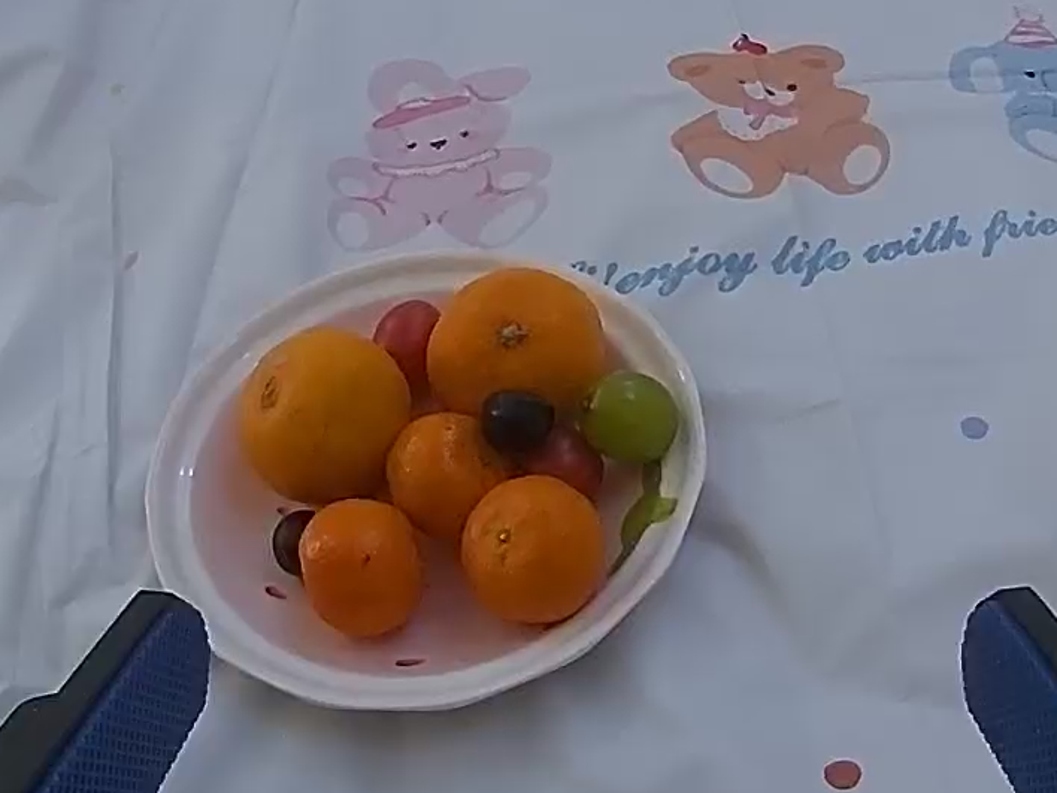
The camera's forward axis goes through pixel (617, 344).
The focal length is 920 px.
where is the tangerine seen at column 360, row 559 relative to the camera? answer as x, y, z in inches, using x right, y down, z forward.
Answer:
(-2.7, 2.6, 10.4)
